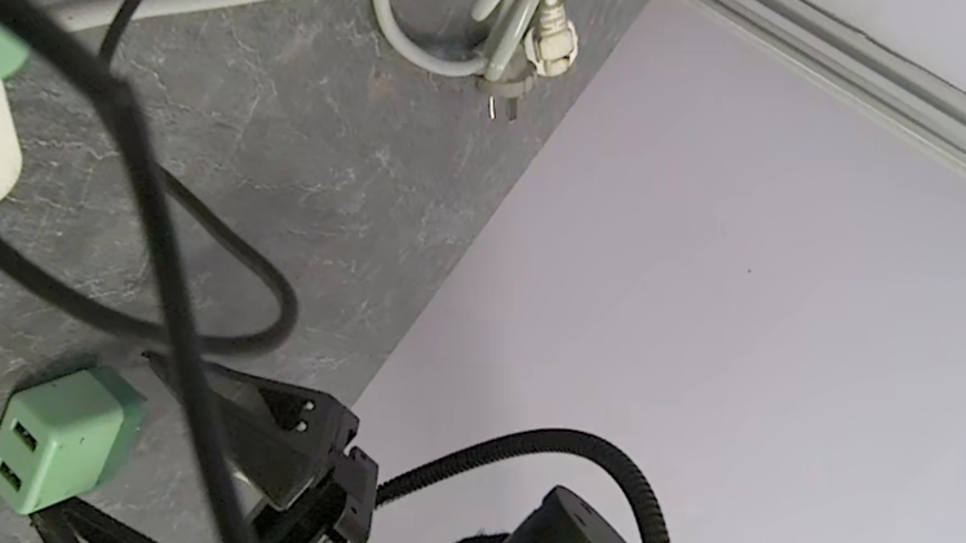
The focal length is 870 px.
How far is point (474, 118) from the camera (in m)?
0.537
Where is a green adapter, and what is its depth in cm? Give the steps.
Pixel: (70, 422)
Opposite edges: (45, 383), (86, 492)
Apparent span = sqrt((86 - 45)^2 + (492 - 383)^2) = 116 px
Physical span: about 4.2 cm
Depth = focal length * physical span / apparent span = 870 * 4.2 / 116 = 31.5 cm
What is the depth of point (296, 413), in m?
0.282
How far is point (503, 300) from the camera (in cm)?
74.5
